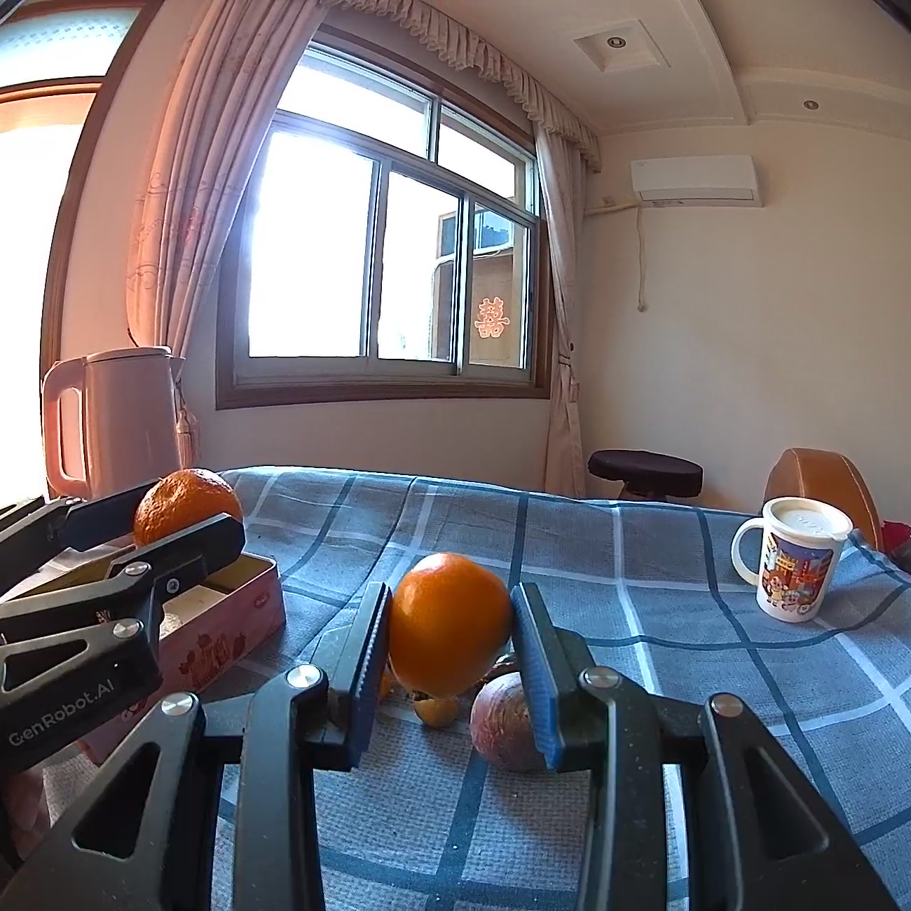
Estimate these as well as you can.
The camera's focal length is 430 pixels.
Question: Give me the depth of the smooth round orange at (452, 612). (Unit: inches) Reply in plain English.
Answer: Somewhere near 4.0 inches.

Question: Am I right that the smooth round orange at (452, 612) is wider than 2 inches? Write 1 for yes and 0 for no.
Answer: 0

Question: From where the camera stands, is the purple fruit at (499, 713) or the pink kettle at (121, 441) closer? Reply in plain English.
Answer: The purple fruit is closer.

